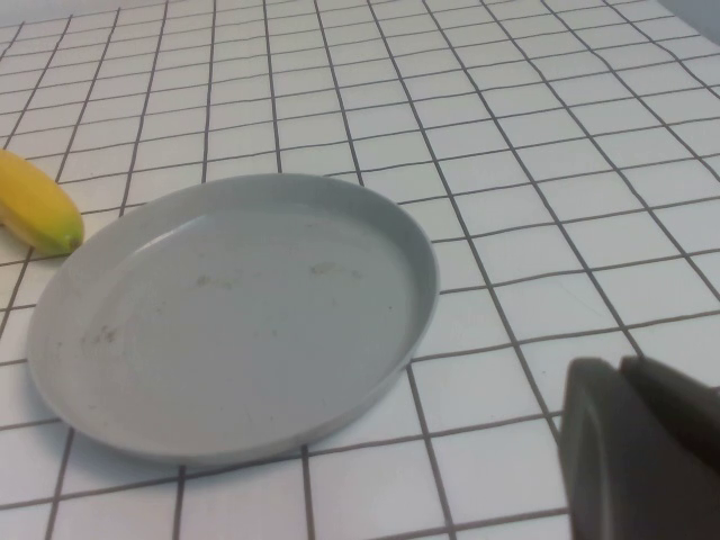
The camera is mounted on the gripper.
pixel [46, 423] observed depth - 30 cm.
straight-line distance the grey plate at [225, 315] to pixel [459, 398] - 12 cm.
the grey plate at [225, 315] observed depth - 34 cm.
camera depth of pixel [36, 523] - 27 cm.
